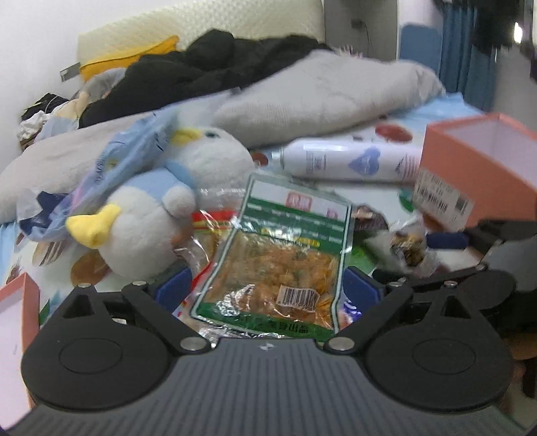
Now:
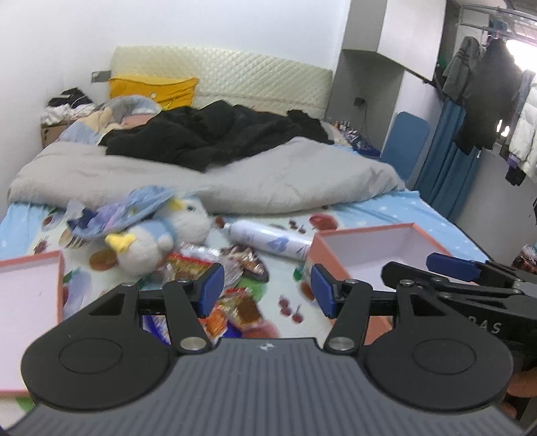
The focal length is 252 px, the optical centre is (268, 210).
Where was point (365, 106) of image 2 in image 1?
[364, 26]
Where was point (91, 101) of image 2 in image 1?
[66, 99]
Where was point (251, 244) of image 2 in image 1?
[323, 175]
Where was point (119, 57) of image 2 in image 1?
[85, 44]
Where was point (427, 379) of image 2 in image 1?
on the gripper
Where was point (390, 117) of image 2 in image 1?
[396, 31]
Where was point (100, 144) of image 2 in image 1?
[79, 127]
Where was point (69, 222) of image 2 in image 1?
[22, 223]
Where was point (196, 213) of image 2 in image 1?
[224, 141]
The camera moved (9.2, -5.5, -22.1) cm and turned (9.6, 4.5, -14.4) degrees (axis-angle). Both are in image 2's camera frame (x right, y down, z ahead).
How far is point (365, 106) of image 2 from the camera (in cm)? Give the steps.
In image 1: (364, 26)
Lens distortion: too large to triangulate
Estimated depth ≈ 210.4 cm
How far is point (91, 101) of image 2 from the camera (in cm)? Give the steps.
In image 1: (66, 99)
Lens distortion: too large to triangulate
Estimated depth ≈ 144.3 cm
